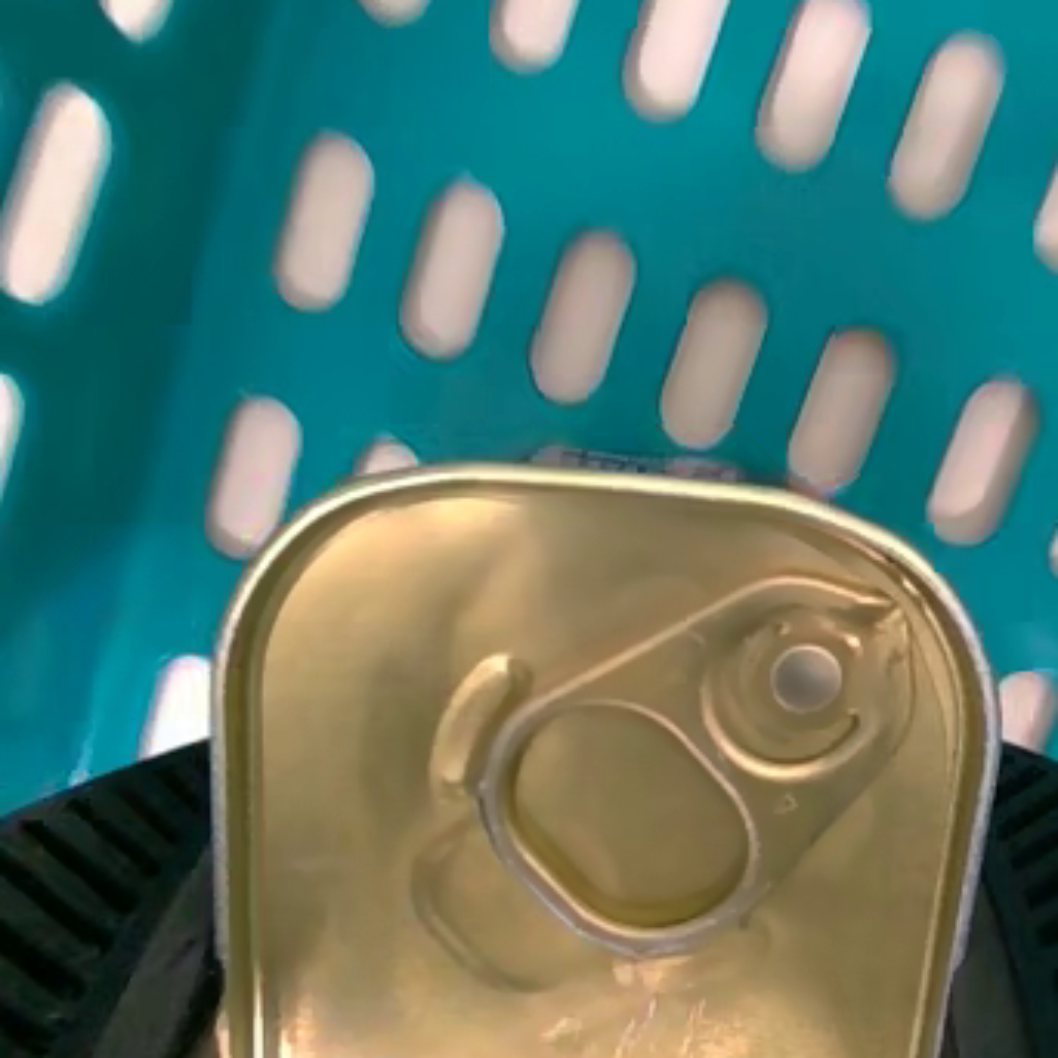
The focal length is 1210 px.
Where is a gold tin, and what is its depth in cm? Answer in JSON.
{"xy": [583, 1028], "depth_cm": 9.5}
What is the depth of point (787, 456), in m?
0.162
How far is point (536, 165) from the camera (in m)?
0.155
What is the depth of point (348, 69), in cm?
15.3
